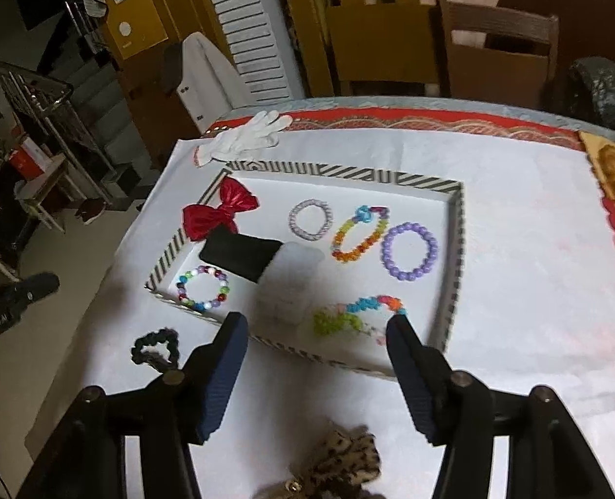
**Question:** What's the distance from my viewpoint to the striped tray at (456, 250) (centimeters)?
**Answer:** Roughly 28.0 centimeters

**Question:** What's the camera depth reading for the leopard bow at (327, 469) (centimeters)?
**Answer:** Roughly 18.5 centimeters

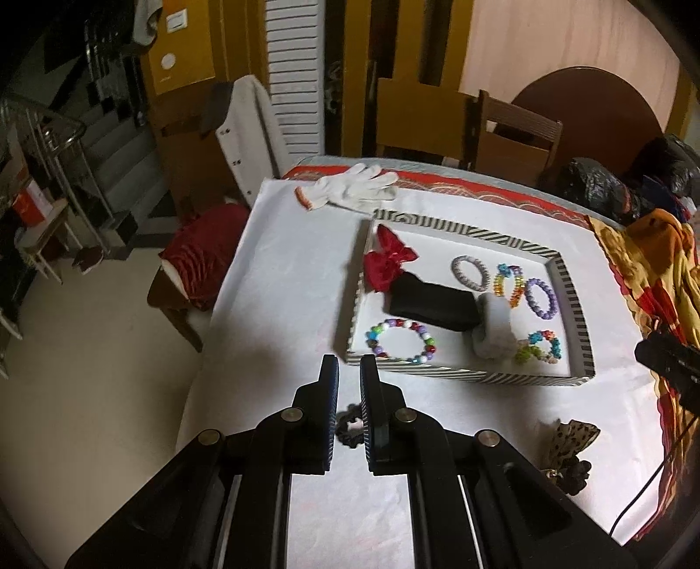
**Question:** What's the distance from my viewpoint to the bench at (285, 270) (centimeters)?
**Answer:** Roughly 35.5 centimeters

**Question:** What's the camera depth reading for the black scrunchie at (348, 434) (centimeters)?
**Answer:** Roughly 23.4 centimeters

